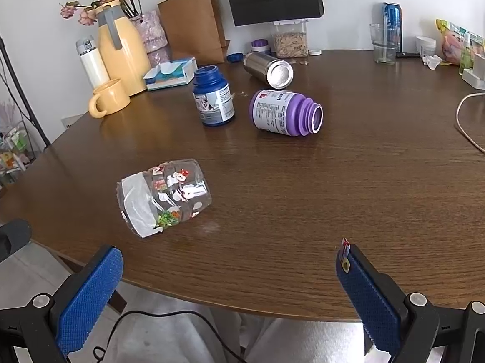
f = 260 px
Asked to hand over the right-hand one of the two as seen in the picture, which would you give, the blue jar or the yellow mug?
the blue jar
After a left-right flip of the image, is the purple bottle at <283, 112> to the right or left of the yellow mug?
left
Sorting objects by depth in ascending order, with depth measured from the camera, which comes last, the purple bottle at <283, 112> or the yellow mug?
the yellow mug
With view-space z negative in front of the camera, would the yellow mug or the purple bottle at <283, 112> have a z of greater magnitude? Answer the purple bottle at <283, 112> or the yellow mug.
the yellow mug
